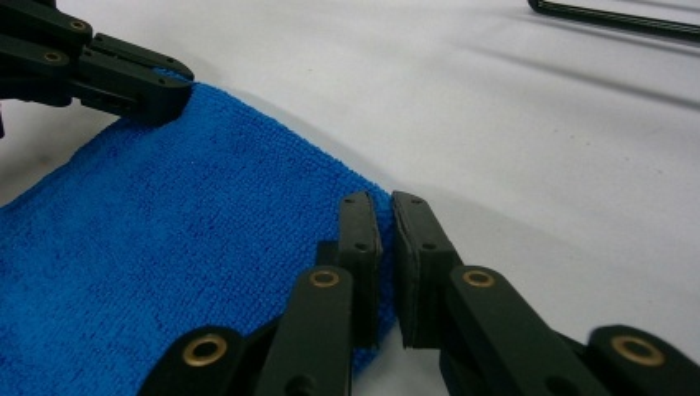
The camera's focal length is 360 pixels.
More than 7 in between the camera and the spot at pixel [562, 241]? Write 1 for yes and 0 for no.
0

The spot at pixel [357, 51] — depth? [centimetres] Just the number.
15.9

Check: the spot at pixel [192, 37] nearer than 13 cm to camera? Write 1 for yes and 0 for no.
0

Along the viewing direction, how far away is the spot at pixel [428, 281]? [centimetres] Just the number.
7.2

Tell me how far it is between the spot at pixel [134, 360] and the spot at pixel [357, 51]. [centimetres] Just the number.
13.9

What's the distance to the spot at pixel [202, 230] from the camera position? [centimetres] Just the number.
11.5

